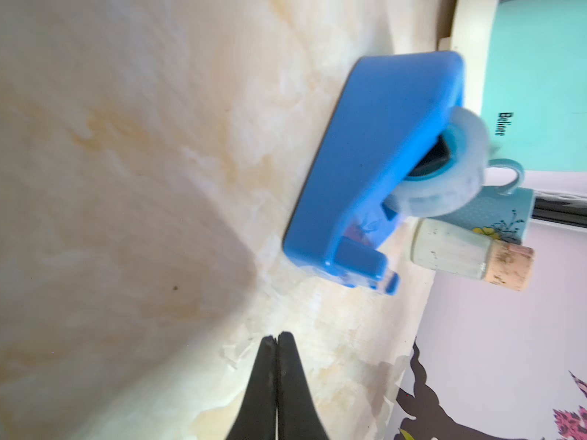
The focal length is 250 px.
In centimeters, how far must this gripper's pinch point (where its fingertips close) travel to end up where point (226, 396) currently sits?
4.0

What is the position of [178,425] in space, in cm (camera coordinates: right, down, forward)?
(-4.5, 7.4, 9.4)

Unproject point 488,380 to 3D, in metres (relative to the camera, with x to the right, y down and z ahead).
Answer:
(0.410, 0.318, 0.569)

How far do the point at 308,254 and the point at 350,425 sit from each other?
29.4 centimetres

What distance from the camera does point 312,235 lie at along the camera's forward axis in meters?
0.112

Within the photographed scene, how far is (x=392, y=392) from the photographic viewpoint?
496 mm

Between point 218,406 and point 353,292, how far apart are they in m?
0.132

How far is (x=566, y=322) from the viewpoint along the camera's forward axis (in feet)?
1.842

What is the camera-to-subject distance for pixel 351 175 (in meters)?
0.113

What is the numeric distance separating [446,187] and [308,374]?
14.3 cm

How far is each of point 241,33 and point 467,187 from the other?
4.25 inches

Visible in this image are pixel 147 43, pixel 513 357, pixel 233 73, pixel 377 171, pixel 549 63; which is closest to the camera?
pixel 147 43

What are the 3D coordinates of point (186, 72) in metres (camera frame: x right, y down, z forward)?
(-0.030, -0.039, 0.066)

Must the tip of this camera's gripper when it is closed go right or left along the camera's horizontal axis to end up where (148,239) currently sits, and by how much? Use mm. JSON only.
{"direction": "left", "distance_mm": 34}

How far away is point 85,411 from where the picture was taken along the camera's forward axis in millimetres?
66

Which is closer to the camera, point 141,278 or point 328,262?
point 141,278

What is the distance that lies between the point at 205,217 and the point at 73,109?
4.3cm

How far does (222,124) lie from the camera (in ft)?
0.257

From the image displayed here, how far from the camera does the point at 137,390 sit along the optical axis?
0.252 feet

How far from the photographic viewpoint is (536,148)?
0.313 metres

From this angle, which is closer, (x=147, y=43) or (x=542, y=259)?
(x=147, y=43)

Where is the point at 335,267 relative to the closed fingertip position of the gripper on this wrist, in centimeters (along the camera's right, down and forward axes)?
(2.6, -2.8, 1.3)

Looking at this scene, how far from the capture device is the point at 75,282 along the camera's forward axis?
2.23 inches

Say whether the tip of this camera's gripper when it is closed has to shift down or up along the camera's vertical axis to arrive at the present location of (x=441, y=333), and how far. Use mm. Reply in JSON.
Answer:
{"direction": "down", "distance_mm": 207}

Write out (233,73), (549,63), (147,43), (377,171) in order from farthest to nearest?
(549,63) > (377,171) > (233,73) > (147,43)

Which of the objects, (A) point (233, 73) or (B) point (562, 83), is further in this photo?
(B) point (562, 83)

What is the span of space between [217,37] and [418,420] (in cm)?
75.3
